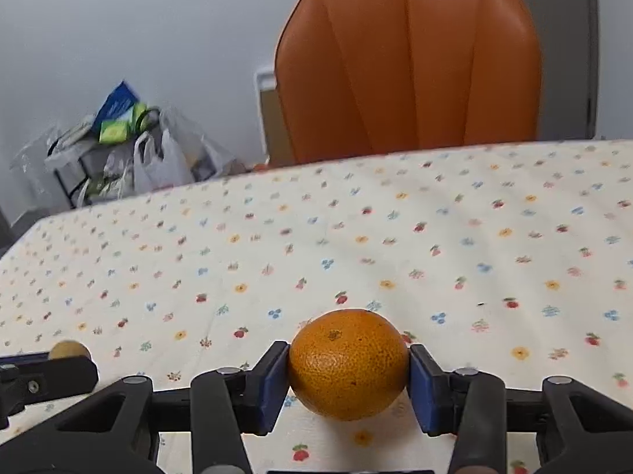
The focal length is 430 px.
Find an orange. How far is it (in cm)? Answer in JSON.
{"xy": [350, 359], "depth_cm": 12.1}
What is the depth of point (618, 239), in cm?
22.3
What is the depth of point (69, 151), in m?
1.693
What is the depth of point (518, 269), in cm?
22.3
